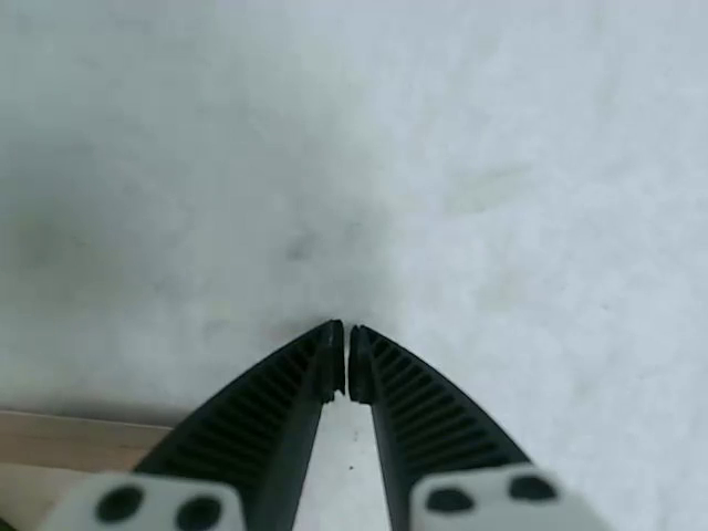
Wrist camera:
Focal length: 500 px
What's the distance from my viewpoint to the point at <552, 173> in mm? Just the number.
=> 117
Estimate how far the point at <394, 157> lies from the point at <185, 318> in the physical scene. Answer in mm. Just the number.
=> 71
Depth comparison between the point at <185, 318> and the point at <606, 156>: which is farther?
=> point at <185, 318>
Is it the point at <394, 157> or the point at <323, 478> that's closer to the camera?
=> point at <394, 157>
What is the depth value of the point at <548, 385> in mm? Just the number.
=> 136
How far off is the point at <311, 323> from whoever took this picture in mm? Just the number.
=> 133
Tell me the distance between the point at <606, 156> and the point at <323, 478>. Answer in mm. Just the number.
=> 115
